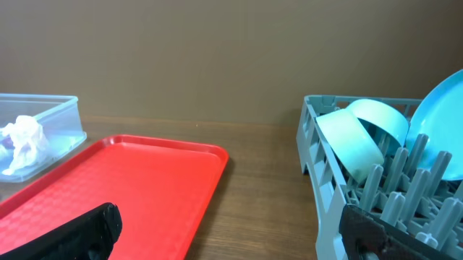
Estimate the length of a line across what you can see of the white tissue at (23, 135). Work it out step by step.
Real size ≈ 9.1 cm
Endpoints: (23, 115), (25, 166)
Apparent size = sqrt((25 - 23)^2 + (166 - 115)^2) = 51 px
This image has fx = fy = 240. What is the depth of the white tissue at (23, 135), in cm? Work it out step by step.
Depth = focal length * real size / apparent size = 240 * 9.1 / 51 = 42.8 cm
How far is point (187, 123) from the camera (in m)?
0.645
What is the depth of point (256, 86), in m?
0.590
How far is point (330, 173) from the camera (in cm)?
29.8
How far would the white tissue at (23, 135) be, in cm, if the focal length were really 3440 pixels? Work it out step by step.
Depth = focal length * real size / apparent size = 3440 * 9.1 / 51 = 613.8 cm
